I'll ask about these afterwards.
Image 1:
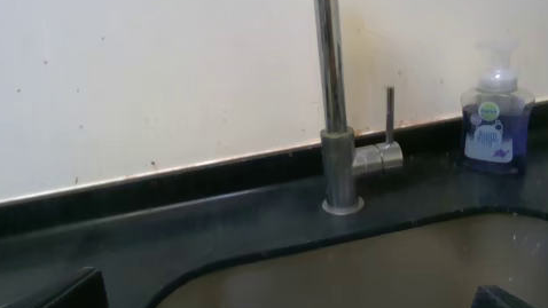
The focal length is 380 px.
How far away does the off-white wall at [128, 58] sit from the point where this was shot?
45.1 cm

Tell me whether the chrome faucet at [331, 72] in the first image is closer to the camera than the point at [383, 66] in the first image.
yes

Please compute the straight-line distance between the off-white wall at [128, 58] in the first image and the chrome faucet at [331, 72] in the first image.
24.0 cm

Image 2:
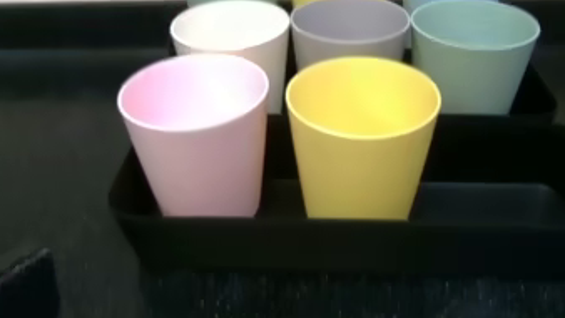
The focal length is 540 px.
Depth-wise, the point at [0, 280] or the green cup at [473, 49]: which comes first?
the point at [0, 280]

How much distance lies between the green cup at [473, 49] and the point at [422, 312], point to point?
14.7 cm

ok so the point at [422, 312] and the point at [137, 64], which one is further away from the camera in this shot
the point at [137, 64]

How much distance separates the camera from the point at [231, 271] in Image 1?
38.4 cm

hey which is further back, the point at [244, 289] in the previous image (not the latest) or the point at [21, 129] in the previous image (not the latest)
the point at [21, 129] in the previous image (not the latest)

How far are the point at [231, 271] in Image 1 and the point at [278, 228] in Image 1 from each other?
7.3 cm

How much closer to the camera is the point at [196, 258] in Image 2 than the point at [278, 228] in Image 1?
13.9 cm

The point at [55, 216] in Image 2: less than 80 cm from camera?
yes

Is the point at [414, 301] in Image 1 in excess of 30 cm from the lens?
yes

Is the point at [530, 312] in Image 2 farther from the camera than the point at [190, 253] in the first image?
no

